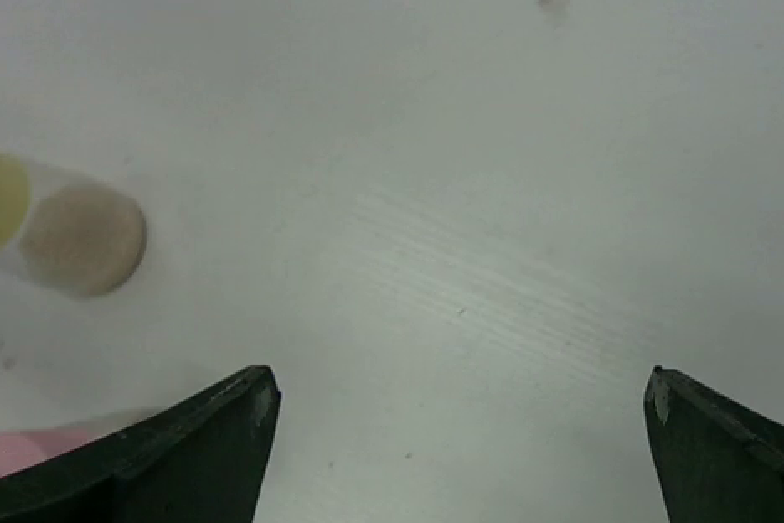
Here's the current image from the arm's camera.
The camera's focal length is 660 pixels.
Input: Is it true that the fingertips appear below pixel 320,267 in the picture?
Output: yes
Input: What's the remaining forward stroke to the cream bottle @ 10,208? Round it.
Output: about 12 centimetres
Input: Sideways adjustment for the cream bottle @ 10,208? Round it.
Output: 19 centimetres to the left
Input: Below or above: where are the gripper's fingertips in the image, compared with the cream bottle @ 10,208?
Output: below
